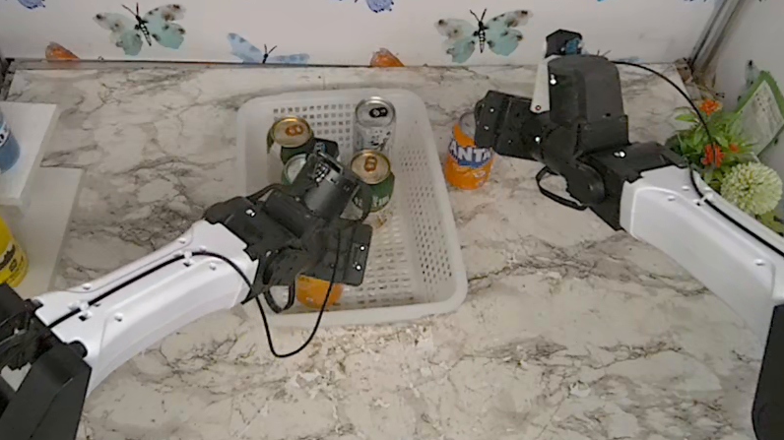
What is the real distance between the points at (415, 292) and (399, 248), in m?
0.068
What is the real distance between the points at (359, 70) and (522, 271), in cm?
42.7
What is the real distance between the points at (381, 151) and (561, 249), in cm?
28.5
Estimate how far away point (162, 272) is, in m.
0.550
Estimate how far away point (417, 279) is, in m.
0.977
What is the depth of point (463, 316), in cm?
95.3
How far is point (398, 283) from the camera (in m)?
0.976
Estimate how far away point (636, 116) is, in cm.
117.5
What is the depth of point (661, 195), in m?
0.607
